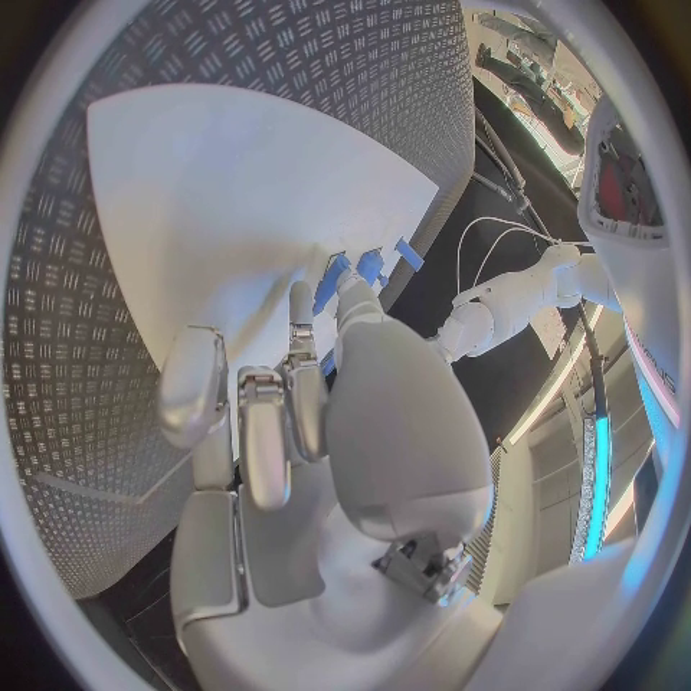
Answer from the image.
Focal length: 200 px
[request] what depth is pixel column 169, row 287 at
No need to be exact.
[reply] approx. 0.06 m
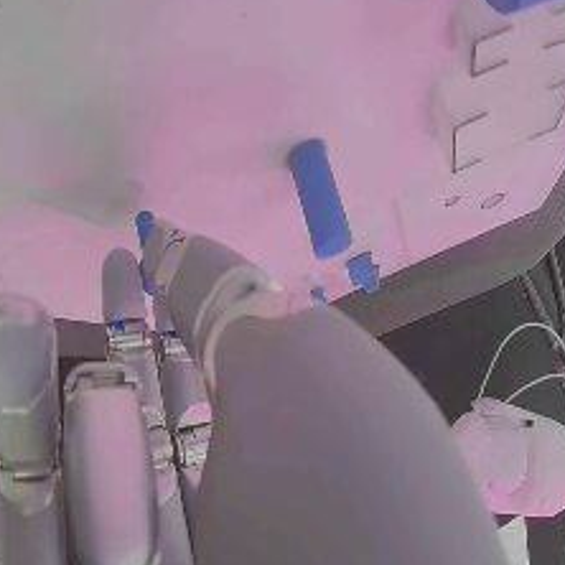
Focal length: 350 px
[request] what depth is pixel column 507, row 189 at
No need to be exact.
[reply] approx. 0.26 m
